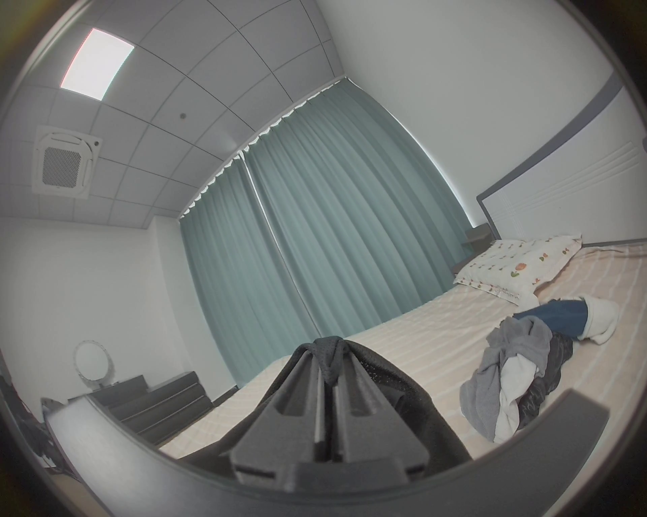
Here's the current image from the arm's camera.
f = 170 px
Q1. Depth estimate for pixel <175, 274>, please.
A1. ~6.8 feet

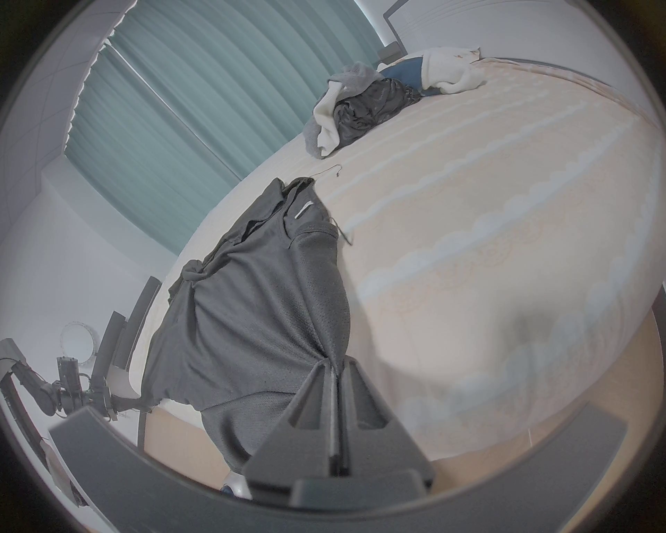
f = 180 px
Q2. Depth estimate for pixel <305, 281>, please.
A2. ~0.4 feet

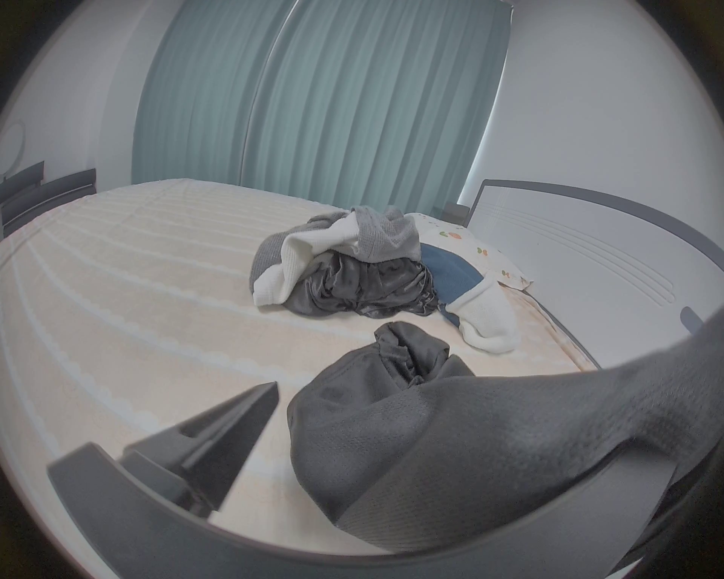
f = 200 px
Q3. Depth estimate for pixel <532, 258>, please.
A3. ~1.9 feet

